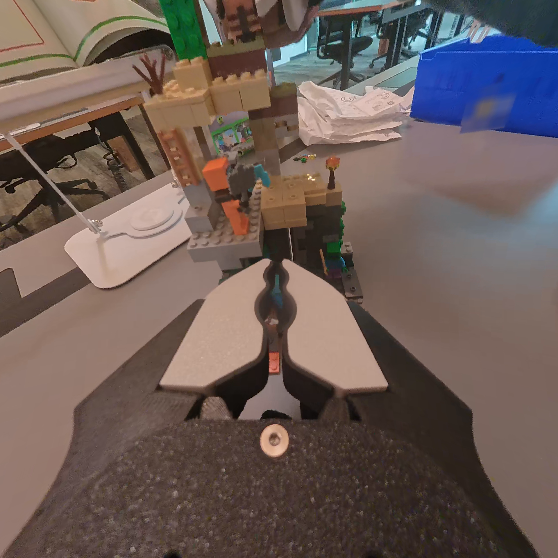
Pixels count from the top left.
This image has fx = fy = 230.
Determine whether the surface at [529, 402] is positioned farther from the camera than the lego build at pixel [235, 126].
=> no
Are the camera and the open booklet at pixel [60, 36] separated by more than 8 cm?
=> yes
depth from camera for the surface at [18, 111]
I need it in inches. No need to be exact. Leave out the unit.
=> 8
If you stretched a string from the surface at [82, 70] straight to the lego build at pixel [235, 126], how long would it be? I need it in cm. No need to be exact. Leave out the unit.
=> 27
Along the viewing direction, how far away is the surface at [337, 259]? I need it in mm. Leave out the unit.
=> 217
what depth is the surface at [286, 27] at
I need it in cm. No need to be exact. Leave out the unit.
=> 18
